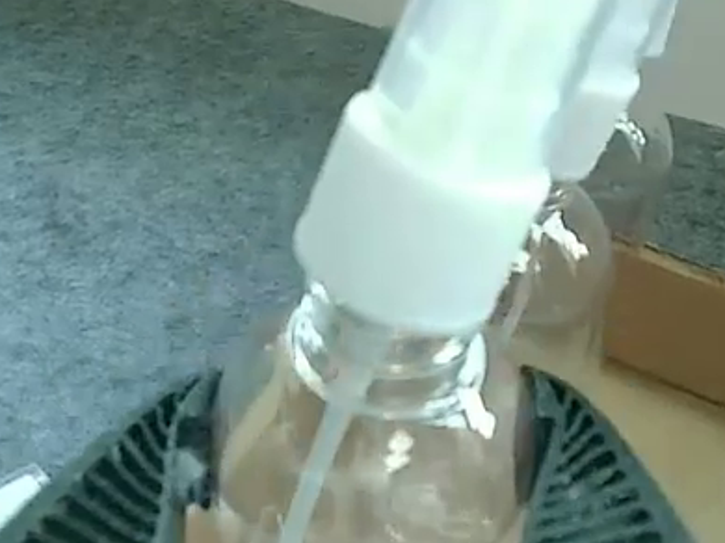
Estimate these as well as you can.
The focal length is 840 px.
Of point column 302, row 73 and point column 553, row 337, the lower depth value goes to point column 553, row 337.
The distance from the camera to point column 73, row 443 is 0.215m.
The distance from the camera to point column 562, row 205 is 0.141m.
